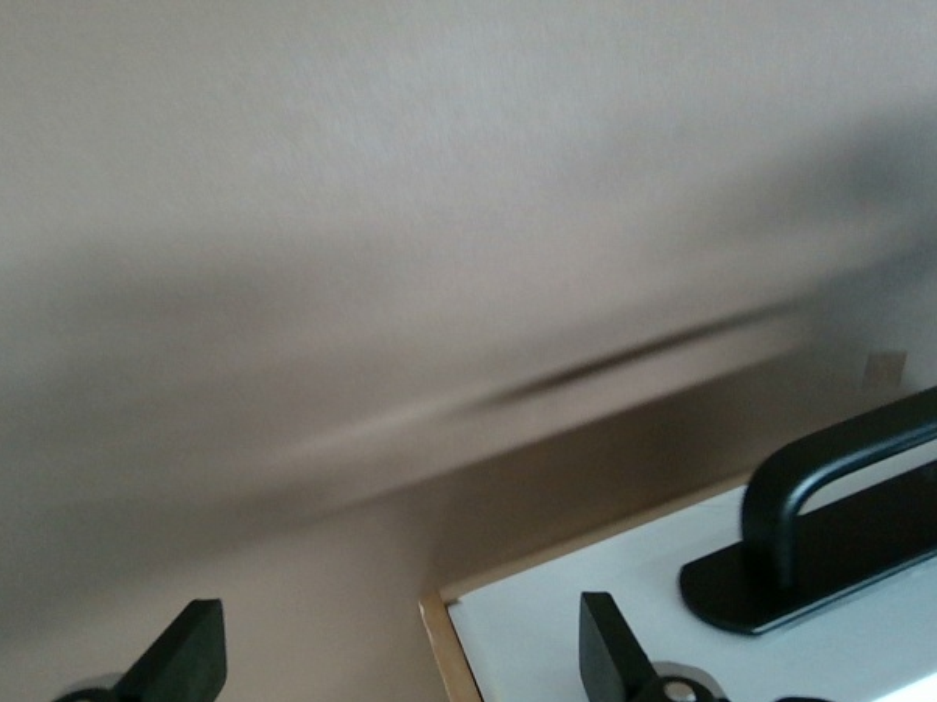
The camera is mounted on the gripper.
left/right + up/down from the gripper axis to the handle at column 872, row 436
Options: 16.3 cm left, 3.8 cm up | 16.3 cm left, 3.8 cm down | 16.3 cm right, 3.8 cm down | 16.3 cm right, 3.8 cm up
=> 16.3 cm right, 3.8 cm up
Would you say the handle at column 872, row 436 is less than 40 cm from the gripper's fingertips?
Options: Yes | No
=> Yes
